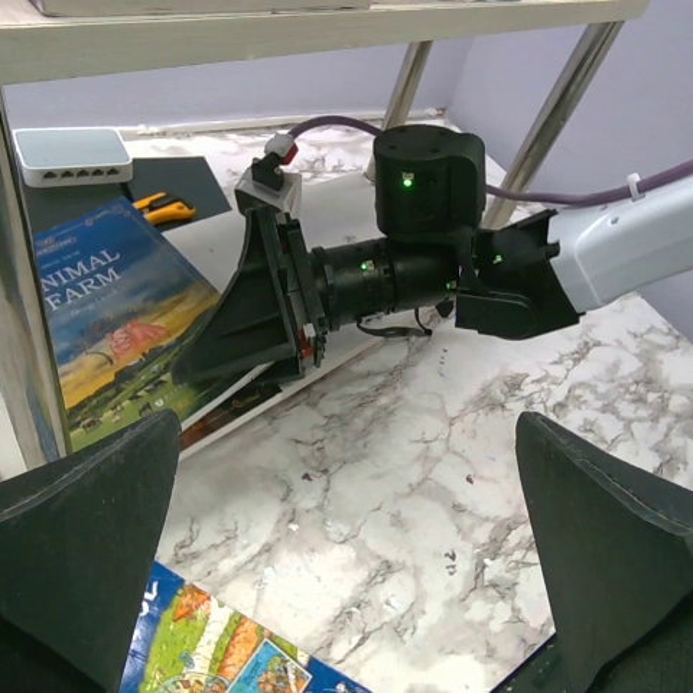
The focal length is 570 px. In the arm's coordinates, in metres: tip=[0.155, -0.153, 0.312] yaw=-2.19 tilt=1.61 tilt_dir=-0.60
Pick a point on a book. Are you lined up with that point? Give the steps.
Book: pixel (192, 646)
Going straight down, the gripper lands at: (236, 674)
Offset right in the picture ≈ -0.029 m
Offset up in the picture ≈ 0.014 m
Picture right, in the arm's axes = (cos(yaw), sin(yaw)) = (cos(-2.19), sin(-2.19)) = (-0.580, -0.814)
Picture up, in the arm's axes = (-sin(yaw), cos(yaw)) = (0.814, -0.580)
Move = offset right × picture right + offset up × picture up = -0.029 × (-0.580, -0.814) + 0.014 × (0.814, -0.580) = (0.028, 0.015) m
New position = tip + move = (0.155, -0.153) + (0.028, 0.015) = (0.183, -0.138) m
Distance to move = √(0.028² + 0.015²) = 0.032 m
Lined up (within 0.02 m)? 0.032 ≥ 0.02, so no
